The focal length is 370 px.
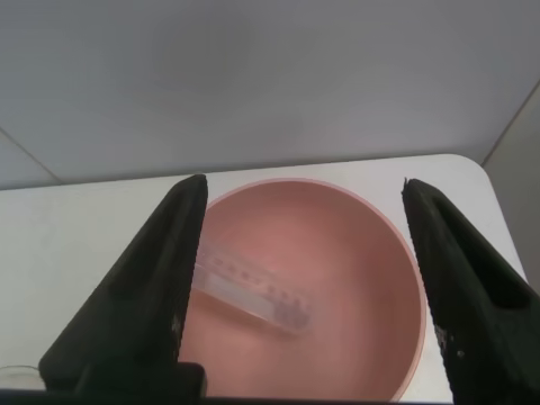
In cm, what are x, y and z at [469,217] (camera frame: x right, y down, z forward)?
(15.9, 1.2, 28.8)

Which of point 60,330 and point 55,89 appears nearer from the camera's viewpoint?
point 55,89

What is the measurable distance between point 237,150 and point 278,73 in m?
0.088

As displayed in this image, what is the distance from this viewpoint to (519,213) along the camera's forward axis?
1.406 ft

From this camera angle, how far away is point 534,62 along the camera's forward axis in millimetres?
237

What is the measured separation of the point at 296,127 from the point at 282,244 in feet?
0.314

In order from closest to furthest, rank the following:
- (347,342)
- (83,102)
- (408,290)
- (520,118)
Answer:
(408,290) → (347,342) → (83,102) → (520,118)

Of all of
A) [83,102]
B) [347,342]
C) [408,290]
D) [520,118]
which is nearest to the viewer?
[408,290]

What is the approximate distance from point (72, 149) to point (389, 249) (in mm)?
264

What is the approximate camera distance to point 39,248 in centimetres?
31.7

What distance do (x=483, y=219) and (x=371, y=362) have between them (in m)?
0.154

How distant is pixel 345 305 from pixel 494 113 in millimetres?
187

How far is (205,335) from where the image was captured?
0.238 m

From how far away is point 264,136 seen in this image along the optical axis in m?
0.298

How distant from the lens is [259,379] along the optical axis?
23.7 centimetres

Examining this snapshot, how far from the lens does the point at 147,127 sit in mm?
286

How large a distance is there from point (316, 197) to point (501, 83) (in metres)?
0.155

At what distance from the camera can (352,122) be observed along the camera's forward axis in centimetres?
28.5

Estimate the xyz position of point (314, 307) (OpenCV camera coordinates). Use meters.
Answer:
(0.030, 0.071, 0.247)

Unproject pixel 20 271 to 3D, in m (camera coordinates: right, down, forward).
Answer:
(-0.210, 0.058, 0.307)

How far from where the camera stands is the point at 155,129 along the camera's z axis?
28.9 cm

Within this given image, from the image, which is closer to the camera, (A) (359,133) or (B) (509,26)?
(B) (509,26)

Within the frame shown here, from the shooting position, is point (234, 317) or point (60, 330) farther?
point (60, 330)
